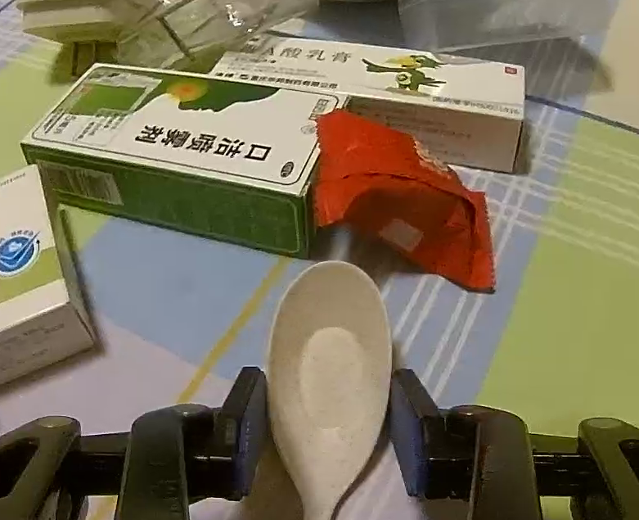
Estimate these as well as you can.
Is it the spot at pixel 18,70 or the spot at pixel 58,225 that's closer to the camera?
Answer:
the spot at pixel 58,225
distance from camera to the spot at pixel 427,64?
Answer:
approximately 9.1 inches
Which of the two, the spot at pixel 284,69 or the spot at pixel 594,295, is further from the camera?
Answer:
the spot at pixel 284,69
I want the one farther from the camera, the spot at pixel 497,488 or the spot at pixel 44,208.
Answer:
the spot at pixel 44,208
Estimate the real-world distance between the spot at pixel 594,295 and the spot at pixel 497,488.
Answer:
approximately 5.3 inches
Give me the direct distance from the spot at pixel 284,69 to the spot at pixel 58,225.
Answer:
approximately 4.1 inches
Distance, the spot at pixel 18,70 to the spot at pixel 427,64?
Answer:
approximately 8.7 inches
